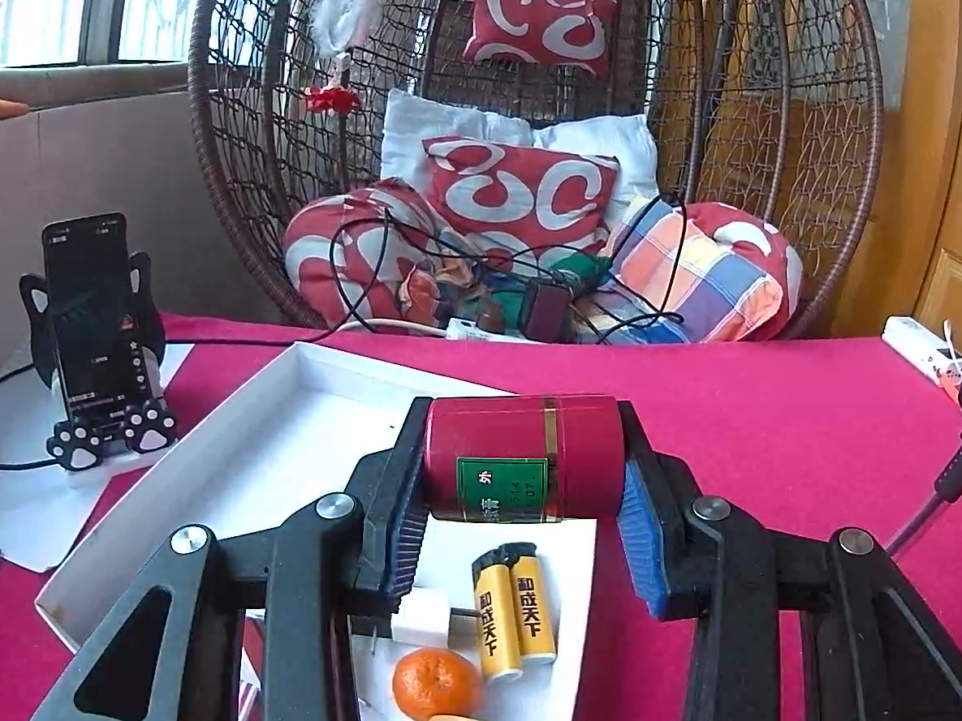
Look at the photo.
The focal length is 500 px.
(1) How far from the camera would you say the red tea tin is?
Solution: 3.8 inches.
(2) Depth-wise, which is further back, the wicker hanging chair or the white tray?
Solution: The wicker hanging chair.
(3) Need the red tea tin's length.
Solution: 1.6 inches.
